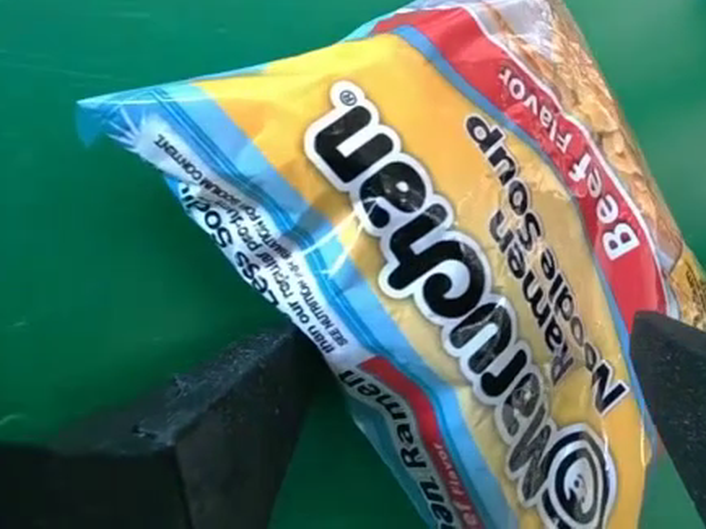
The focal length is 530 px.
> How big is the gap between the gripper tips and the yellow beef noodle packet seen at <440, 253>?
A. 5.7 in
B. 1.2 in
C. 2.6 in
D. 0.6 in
B.
